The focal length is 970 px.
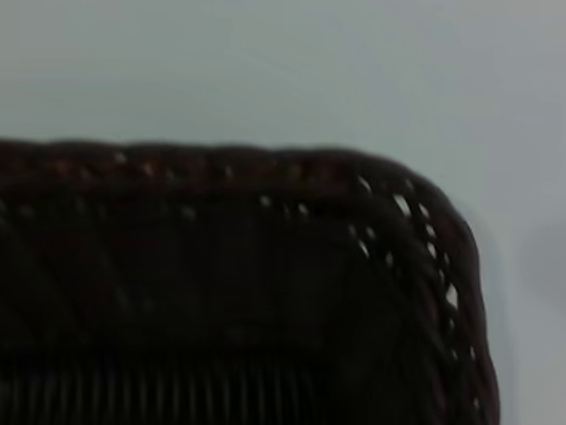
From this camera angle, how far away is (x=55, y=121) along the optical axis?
0.465 metres

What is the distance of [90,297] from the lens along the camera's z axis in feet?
1.286

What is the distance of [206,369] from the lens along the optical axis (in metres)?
0.402

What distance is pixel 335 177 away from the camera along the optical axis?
1.055ft

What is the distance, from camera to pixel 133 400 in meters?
0.400

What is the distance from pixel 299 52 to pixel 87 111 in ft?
0.347

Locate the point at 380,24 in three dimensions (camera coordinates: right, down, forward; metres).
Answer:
(0.047, -0.090, 0.469)

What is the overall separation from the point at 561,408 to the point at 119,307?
181 millimetres

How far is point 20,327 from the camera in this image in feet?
1.333

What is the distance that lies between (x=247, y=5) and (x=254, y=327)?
0.559 ft

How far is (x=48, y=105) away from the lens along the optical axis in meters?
0.470

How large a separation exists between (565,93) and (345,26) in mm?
106

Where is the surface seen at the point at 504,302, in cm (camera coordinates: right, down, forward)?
(9.2, 3.7, 40.8)

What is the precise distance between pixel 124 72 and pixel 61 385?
15.7cm

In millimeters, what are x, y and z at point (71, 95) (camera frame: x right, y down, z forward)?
(-103, -57, 471)

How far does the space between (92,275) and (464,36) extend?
0.210m

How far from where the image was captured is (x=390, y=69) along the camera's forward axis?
45.8 cm

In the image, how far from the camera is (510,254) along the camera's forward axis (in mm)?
416
